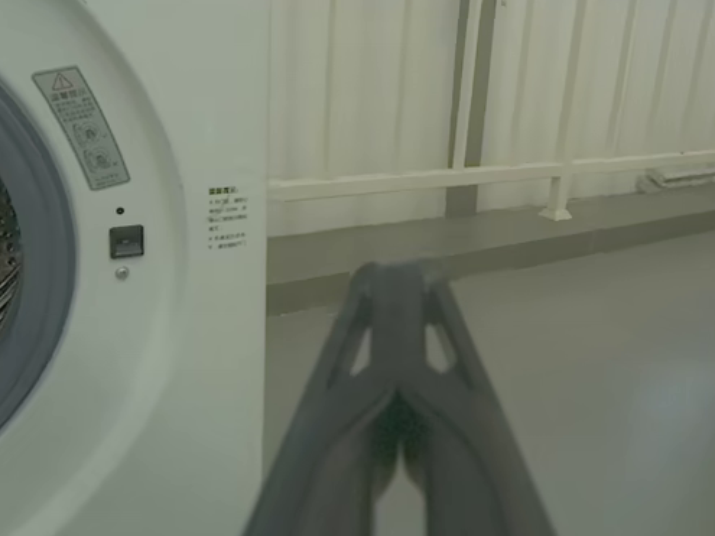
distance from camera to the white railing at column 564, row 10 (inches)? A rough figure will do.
Estimated at 65 inches.
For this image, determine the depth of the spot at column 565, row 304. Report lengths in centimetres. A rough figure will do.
Approximately 155 centimetres.
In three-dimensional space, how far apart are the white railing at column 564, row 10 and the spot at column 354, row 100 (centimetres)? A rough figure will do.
The distance is about 60 centimetres.
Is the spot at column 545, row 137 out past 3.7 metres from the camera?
No.
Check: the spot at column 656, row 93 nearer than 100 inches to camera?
Yes.
